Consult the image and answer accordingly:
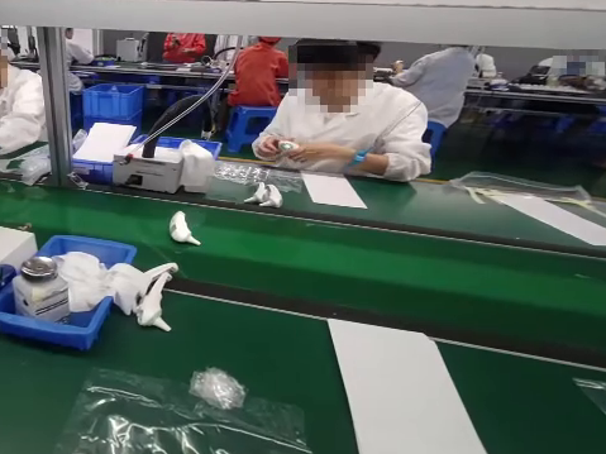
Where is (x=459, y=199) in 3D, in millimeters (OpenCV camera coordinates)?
(375, -100, 1267)

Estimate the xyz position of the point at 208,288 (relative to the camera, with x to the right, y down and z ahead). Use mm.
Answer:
(-139, 128, 609)

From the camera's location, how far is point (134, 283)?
509mm

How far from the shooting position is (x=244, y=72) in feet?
10.49

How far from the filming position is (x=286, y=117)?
52.83 inches

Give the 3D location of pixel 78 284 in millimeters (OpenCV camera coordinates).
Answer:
(-302, 114, 499)

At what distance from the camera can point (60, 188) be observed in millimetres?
818

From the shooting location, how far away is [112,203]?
867 mm

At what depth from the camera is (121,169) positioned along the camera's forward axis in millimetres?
836

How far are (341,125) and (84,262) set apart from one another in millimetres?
955

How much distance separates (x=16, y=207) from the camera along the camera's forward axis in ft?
4.09

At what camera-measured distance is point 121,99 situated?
287.7 centimetres

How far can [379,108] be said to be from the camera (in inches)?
47.55

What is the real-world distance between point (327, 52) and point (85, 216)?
0.81m
